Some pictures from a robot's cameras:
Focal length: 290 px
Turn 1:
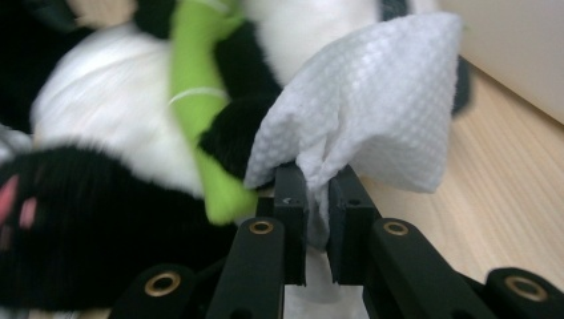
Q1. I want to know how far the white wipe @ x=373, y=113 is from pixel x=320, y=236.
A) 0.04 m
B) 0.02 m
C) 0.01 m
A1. A) 0.04 m

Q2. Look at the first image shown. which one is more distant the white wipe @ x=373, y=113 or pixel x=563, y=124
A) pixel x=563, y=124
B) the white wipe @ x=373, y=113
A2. A) pixel x=563, y=124

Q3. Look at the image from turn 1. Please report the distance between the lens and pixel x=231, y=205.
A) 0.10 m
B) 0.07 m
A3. A) 0.10 m

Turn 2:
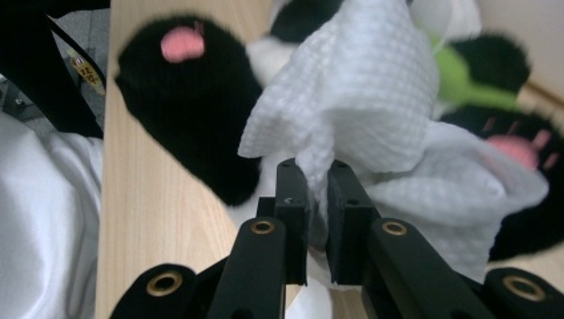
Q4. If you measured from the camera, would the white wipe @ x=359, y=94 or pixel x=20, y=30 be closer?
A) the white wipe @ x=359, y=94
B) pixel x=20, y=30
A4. A) the white wipe @ x=359, y=94

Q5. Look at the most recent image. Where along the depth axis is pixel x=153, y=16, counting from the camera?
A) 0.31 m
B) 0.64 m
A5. A) 0.31 m

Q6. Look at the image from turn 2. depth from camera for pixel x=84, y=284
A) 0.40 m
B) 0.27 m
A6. B) 0.27 m

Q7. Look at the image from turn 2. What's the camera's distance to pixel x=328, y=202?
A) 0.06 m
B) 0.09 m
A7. B) 0.09 m

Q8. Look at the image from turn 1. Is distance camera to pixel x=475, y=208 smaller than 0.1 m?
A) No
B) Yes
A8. A) No

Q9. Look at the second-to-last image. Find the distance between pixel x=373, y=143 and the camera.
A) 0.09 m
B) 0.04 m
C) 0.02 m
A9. A) 0.09 m

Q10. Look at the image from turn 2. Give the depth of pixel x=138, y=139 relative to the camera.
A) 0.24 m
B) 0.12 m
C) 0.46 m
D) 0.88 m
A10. A) 0.24 m

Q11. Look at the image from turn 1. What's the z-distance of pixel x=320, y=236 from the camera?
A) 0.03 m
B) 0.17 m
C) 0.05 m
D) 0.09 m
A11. D) 0.09 m

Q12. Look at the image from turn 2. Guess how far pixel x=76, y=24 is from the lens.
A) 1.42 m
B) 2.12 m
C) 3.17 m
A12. A) 1.42 m

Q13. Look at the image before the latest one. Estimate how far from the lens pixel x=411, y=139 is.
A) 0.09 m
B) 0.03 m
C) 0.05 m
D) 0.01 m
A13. A) 0.09 m

